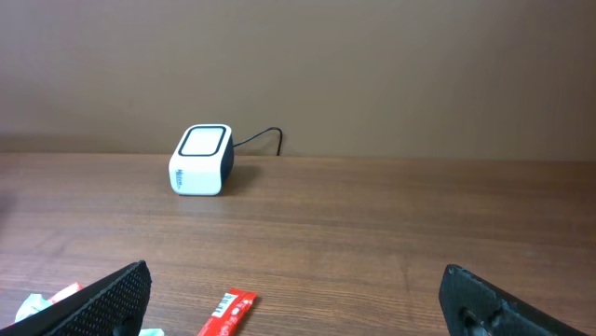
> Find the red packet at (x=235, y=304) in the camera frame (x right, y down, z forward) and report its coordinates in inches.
(-2.3, 5.4, 11.8)
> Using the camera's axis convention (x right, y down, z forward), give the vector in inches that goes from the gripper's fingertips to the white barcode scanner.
(-6.0, -1.7, 15.6)
